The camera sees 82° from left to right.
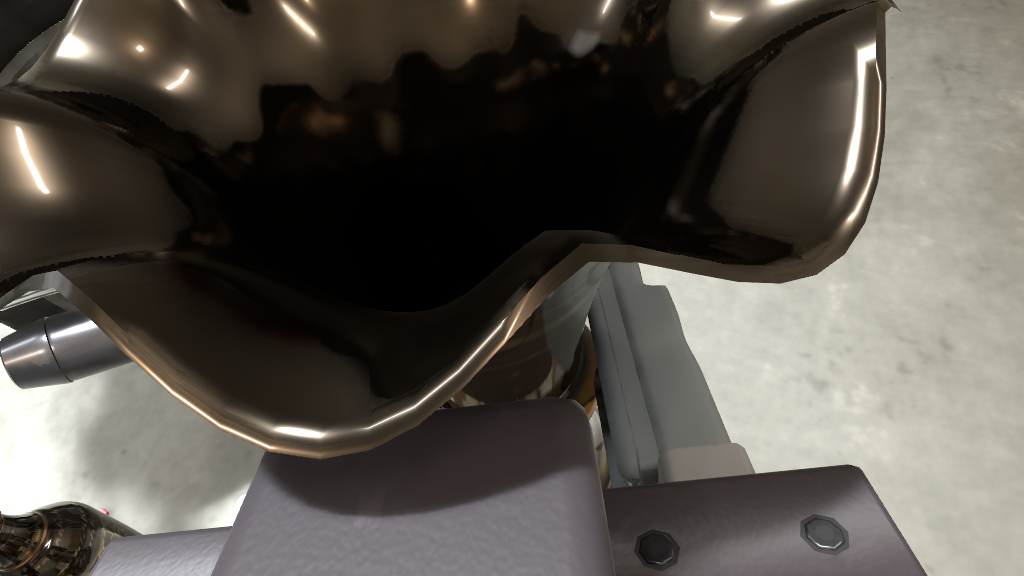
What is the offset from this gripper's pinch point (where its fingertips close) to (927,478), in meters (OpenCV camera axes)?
(0.473, 0.217, 0.512)

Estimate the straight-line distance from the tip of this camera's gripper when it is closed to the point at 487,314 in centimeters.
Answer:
11.6

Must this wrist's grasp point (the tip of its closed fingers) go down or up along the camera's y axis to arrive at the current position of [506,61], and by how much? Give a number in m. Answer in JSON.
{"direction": "up", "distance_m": 0.042}

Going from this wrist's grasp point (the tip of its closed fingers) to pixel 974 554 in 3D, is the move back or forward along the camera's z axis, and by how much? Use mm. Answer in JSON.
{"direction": "forward", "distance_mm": 463}

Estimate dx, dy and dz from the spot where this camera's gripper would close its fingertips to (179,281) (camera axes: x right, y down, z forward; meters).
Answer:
(-0.025, 0.000, -0.109)

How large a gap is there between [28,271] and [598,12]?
0.09m

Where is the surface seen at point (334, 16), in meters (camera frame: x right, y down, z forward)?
(-0.032, -0.049, 0.106)

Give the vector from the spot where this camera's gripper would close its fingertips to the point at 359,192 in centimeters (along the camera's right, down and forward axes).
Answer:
(-2.7, -1.8, -4.3)

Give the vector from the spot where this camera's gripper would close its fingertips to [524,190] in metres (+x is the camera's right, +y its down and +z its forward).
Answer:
(0.005, -0.020, -0.032)

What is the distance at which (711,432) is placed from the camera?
0.09 meters

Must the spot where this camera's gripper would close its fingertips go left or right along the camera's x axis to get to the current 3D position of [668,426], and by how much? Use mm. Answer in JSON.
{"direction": "right", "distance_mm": 27}

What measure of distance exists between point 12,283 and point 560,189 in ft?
0.29

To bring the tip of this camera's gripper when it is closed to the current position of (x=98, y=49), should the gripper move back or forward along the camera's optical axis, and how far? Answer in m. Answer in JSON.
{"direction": "back", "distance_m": 0.071}

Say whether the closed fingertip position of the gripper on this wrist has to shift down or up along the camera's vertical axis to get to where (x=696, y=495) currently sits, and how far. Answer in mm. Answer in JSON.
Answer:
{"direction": "down", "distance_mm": 25}

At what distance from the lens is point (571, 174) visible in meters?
0.12

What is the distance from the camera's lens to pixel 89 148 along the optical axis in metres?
0.07

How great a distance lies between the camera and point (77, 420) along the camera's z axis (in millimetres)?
916

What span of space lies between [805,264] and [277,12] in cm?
9.7

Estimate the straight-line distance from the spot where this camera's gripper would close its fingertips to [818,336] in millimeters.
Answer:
758

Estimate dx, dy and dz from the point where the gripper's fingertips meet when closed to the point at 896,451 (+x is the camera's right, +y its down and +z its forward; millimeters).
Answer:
(453, 192, 534)
